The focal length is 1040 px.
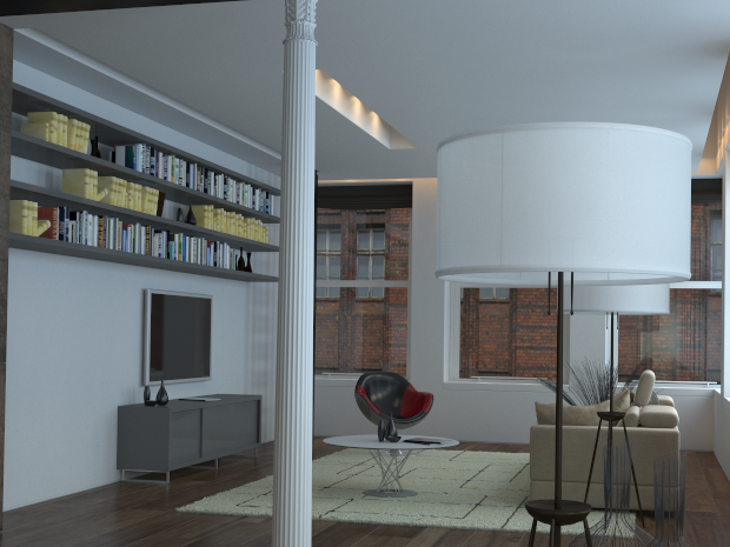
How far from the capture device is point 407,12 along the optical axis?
231 inches

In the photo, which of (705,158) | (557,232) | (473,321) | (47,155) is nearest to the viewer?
(557,232)

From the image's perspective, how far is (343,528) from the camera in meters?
6.39

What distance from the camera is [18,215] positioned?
6559 mm

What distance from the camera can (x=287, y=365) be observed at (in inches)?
194

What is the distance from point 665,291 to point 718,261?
5599 millimetres

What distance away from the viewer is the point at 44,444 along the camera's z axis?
735cm

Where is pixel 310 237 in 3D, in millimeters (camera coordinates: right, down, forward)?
(-260, -173, 5002)

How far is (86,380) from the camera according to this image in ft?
25.9

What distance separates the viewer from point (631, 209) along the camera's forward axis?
8.43 feet

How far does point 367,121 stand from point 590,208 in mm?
6920

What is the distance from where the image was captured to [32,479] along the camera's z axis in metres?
7.21

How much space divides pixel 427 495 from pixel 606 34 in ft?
11.5

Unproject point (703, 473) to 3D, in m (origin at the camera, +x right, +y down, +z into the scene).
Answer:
(3.05, 1.80, 9.24)

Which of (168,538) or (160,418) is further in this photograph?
(160,418)

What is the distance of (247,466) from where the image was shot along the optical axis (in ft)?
30.8

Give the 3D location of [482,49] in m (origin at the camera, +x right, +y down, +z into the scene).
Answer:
(0.74, -1.40, 6.59)

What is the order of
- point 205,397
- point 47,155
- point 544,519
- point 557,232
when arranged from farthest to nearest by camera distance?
point 205,397 → point 47,155 → point 544,519 → point 557,232

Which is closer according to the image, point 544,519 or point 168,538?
point 544,519

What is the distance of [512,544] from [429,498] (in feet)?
5.27

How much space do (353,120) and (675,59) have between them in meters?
3.04

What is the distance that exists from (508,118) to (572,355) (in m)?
3.84
